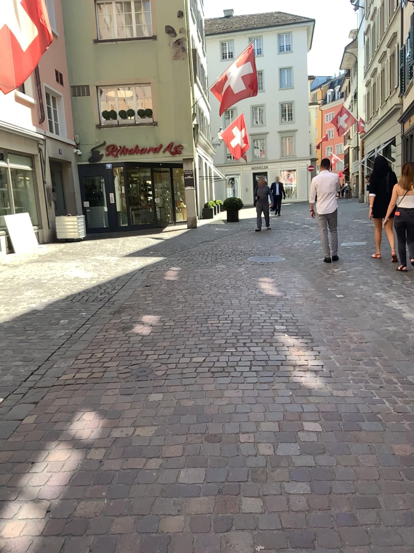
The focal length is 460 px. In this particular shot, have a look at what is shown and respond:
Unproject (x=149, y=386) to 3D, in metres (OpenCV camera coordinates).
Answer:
(-0.41, 0.78, 3.23)

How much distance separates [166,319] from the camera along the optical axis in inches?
192

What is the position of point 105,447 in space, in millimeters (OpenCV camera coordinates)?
(-550, 925, 2486)

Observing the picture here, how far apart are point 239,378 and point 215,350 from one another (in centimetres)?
62

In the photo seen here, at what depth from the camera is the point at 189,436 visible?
254cm

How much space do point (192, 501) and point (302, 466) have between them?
566mm

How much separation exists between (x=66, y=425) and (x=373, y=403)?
1857 millimetres

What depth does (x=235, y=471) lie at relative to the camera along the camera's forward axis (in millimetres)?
2207

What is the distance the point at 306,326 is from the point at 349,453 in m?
2.17

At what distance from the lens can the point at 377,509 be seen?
1.92 meters

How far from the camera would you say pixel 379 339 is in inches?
158

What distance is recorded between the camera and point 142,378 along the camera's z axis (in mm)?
3395

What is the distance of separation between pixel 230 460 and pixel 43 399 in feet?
4.96

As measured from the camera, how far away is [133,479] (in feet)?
7.16

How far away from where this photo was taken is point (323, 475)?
84.5 inches

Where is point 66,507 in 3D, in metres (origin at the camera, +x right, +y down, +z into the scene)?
(-0.62, 1.01, 2.02)

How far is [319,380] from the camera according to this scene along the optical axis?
3199mm
